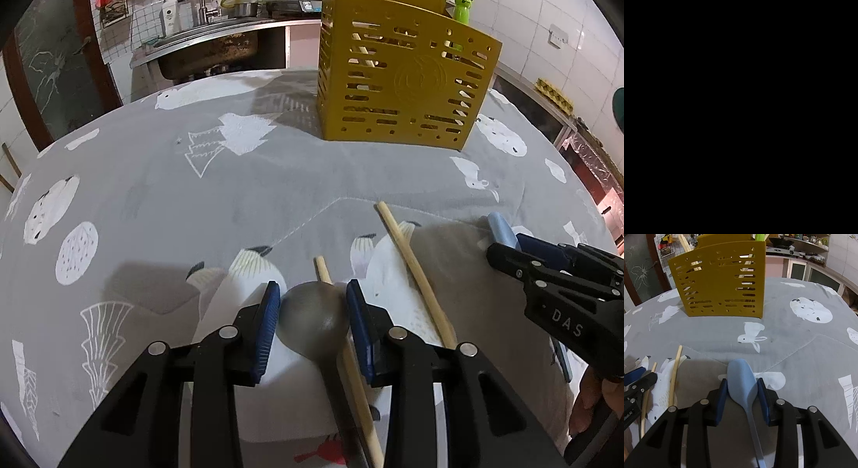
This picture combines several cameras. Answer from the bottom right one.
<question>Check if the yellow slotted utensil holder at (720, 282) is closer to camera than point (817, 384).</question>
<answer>No</answer>
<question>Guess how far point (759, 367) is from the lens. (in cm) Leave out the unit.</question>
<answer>13</answer>
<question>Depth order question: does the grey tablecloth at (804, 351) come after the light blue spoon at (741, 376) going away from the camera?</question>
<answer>Yes</answer>
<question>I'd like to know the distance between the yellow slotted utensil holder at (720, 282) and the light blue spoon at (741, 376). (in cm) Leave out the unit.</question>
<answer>13</answer>
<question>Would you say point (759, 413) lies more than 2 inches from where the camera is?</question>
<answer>Yes</answer>
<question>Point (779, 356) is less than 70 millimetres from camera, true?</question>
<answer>No</answer>
